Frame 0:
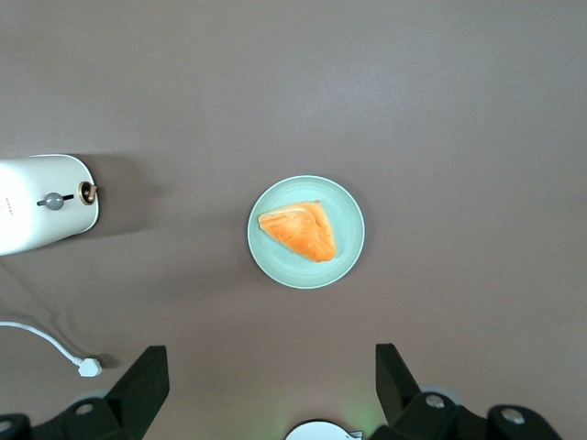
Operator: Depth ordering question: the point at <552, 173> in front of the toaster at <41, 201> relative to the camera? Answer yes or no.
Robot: No.
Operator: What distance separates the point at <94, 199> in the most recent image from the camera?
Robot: 22.7 inches.
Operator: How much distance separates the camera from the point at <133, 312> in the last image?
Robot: 26.0 inches.
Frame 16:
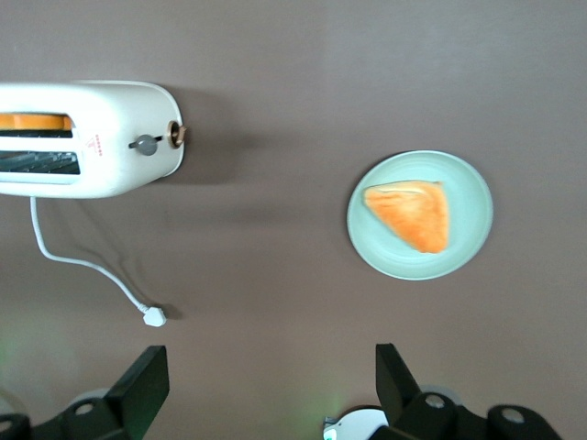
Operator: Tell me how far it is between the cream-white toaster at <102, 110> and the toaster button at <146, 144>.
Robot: 2.2 inches.
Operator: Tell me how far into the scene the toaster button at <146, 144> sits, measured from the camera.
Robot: 15.6 inches.
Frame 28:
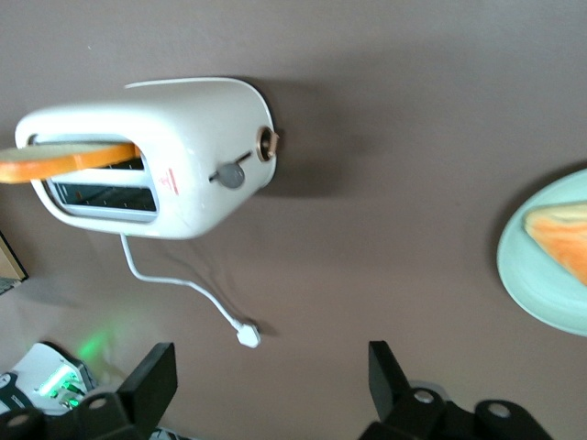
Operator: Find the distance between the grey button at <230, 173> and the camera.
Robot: 11.7 inches.
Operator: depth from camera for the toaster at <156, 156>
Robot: 11.4 inches.
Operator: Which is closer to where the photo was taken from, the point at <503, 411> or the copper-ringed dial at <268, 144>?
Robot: The point at <503, 411>.
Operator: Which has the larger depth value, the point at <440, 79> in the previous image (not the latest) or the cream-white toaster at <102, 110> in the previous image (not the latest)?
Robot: The point at <440, 79> in the previous image (not the latest).
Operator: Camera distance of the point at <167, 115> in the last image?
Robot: 11.1 inches.
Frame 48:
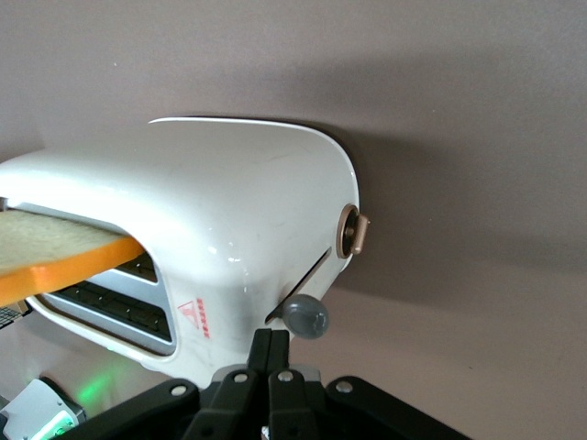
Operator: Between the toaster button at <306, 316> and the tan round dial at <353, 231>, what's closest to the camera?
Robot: The toaster button.
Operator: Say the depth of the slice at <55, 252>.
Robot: 6.5 inches.
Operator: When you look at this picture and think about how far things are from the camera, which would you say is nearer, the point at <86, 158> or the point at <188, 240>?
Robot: The point at <188, 240>.
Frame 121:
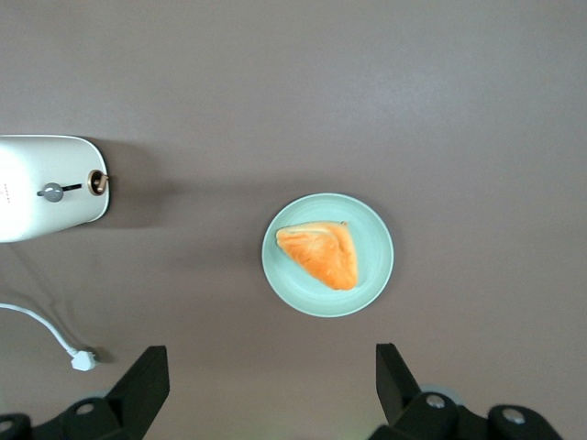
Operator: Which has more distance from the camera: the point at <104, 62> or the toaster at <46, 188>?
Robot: The point at <104, 62>.
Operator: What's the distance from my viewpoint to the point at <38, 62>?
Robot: 21.3 inches.
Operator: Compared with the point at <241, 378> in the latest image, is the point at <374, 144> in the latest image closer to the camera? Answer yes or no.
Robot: Yes.
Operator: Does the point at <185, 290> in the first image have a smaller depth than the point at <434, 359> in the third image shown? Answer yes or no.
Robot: No.
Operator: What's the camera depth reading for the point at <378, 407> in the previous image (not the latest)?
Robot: 3.7 inches.
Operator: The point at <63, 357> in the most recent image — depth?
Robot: 26.1 inches.
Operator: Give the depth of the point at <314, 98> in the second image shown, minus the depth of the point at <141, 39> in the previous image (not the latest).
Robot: 6.7 inches.
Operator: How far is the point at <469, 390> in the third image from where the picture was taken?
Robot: 19.8 inches.
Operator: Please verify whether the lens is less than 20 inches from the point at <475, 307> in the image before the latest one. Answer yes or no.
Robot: Yes.
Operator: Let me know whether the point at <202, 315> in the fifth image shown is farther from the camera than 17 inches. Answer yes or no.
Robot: Yes.
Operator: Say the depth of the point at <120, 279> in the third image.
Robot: 26.6 inches.
